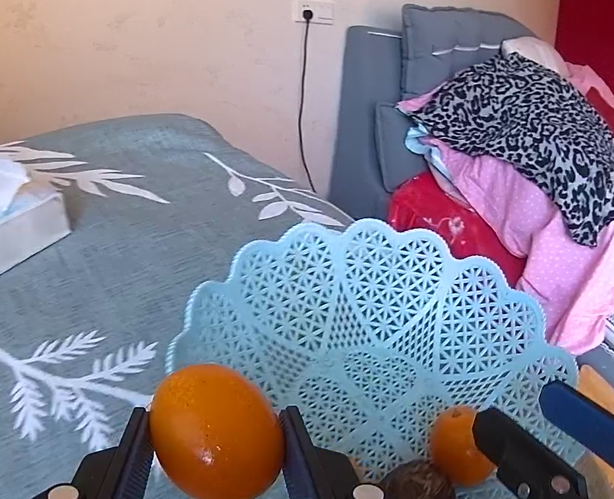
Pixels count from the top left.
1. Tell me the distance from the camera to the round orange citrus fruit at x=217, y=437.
about 3.7 inches
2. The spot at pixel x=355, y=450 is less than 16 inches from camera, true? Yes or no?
yes
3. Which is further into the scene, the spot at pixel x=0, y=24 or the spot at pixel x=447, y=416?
the spot at pixel x=0, y=24
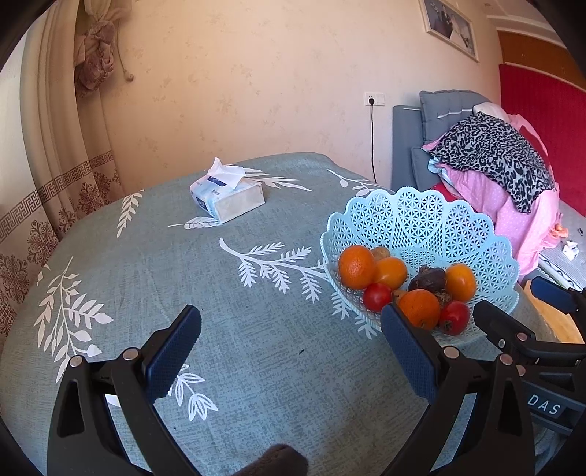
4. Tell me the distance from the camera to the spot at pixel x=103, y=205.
about 24.2 inches
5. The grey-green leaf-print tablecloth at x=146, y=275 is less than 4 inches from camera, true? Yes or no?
no
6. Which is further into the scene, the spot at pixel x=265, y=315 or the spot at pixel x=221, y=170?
the spot at pixel x=221, y=170
